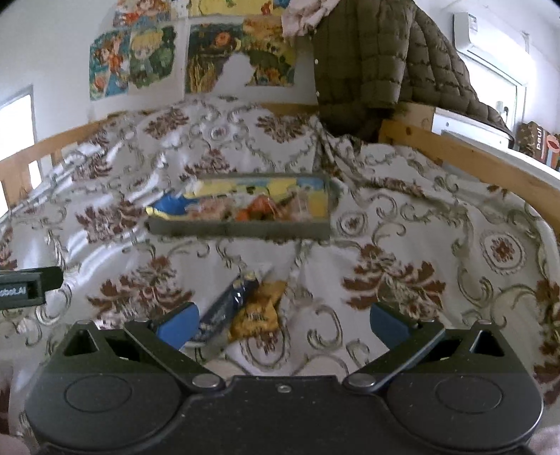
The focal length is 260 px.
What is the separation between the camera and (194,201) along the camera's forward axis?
61.2 centimetres

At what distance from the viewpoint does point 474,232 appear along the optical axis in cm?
30.1

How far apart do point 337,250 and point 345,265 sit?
0.129ft

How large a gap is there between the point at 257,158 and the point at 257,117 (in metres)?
0.198

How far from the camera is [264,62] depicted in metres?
1.101

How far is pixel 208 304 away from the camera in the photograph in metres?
0.330

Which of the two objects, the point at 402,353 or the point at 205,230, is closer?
the point at 402,353

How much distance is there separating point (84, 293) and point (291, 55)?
127.4cm

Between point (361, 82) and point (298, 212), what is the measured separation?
620 millimetres

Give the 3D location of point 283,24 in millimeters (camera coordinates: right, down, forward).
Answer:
(9, -949, 970)

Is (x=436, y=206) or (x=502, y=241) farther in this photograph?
(x=436, y=206)

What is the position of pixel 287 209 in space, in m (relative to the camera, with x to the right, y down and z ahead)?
(0.014, -0.032, 0.482)

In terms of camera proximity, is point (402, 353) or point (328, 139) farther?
point (328, 139)

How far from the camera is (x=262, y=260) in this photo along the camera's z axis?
1.331 ft

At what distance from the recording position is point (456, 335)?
0.068 meters

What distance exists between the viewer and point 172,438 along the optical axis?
1.36 inches

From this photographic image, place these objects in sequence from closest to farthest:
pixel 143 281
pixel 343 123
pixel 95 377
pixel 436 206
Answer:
pixel 95 377 < pixel 143 281 < pixel 436 206 < pixel 343 123

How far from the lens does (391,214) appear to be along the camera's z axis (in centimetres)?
45.5

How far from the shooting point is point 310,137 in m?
0.838

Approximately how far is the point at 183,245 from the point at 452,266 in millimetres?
433

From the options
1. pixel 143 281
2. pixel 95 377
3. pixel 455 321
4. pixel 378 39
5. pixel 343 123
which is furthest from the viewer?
pixel 343 123

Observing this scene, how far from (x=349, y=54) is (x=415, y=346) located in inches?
38.17

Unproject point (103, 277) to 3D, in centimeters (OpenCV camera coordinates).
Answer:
(-27.1, 7.3, 33.6)
